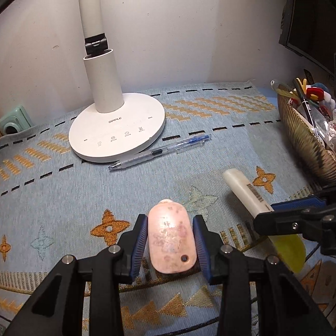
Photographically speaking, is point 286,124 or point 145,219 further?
point 286,124

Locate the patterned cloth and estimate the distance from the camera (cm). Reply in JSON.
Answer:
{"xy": [200, 160], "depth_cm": 20.1}

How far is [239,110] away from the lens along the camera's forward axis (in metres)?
0.272

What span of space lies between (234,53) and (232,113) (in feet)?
0.541

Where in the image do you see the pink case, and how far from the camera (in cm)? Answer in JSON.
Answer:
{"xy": [171, 240], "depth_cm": 10.6}

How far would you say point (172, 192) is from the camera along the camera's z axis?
0.176 metres

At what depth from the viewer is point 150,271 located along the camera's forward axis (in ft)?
0.418

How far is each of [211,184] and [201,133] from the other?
86mm

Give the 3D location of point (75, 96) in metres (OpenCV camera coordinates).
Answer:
(-0.187, -0.147, 0.261)

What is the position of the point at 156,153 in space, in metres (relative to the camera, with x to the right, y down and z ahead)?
(-0.015, -0.019, 0.200)

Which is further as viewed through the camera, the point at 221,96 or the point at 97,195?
the point at 221,96

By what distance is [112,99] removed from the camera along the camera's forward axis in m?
0.227

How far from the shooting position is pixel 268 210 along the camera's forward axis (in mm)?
127

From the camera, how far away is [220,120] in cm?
25.0

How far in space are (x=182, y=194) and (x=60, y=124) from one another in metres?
0.279

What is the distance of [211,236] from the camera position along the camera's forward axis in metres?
0.087

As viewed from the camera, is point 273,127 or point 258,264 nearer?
point 258,264

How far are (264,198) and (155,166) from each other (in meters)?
0.144

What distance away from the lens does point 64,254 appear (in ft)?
0.429
